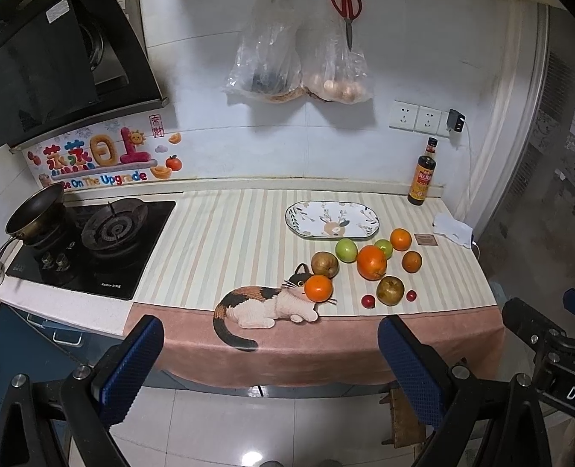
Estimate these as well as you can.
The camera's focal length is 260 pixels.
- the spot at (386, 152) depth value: 791 mm
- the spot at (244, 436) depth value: 902 mm
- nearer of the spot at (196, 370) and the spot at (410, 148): the spot at (196, 370)
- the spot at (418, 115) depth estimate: 684 mm
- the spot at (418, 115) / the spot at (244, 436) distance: 1421 mm
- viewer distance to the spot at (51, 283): 556 mm
